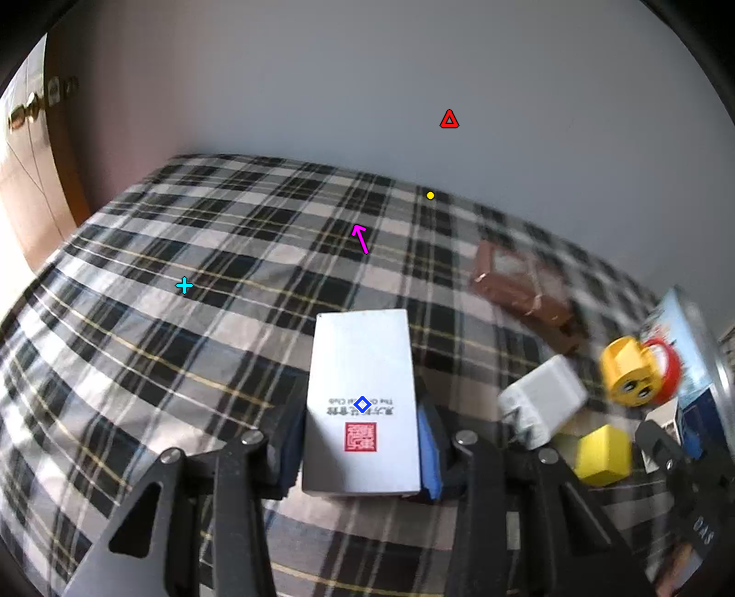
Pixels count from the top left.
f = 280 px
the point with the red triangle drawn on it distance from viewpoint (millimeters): 239
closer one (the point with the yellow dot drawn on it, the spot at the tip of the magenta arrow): spot at the tip of the magenta arrow
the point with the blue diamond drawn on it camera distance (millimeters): 94
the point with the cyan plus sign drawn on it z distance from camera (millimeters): 157
